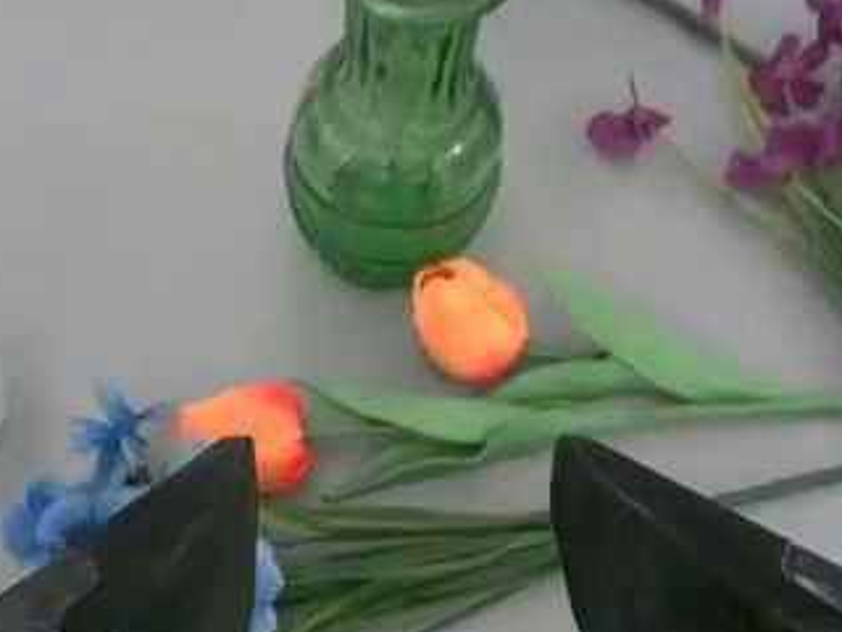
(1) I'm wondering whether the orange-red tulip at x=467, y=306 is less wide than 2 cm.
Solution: nope
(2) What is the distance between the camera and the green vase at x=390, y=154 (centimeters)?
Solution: 24.7 cm
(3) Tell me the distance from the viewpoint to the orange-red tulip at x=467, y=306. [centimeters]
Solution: 28.0 cm
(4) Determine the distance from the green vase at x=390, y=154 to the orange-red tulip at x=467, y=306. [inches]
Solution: 2.4 in
